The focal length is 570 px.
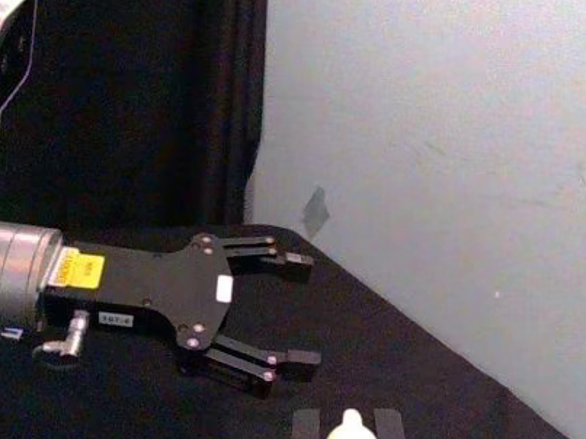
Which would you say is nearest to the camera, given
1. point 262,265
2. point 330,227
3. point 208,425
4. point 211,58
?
point 262,265

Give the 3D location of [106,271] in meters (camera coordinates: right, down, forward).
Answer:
(-0.101, 0.028, 0.316)

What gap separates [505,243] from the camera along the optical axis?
19.80 inches

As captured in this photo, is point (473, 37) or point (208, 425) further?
point (473, 37)

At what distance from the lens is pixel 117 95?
0.91 m

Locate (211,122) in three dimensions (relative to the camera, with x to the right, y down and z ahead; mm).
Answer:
(-129, -153, 926)

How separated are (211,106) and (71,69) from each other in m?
0.21

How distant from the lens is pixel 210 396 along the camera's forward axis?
0.44 m

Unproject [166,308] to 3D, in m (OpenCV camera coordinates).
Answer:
(-0.066, 0.047, 0.304)

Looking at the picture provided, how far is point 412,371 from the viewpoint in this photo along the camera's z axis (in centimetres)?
51.0

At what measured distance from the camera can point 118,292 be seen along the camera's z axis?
306 millimetres

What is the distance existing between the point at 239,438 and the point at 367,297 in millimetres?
290

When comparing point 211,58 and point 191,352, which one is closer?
point 191,352

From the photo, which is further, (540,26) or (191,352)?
(540,26)

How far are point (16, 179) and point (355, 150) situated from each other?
0.53 m

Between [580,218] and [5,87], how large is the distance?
15.65 inches

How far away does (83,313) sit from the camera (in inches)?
11.87

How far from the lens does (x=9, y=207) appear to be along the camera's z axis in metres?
0.89

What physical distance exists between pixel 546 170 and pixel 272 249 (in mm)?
249

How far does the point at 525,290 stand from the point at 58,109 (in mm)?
713

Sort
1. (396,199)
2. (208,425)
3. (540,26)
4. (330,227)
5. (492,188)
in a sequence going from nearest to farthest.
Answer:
1. (208,425)
2. (540,26)
3. (492,188)
4. (396,199)
5. (330,227)

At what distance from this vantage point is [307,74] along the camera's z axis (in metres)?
0.81

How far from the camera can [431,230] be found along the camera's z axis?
0.59m
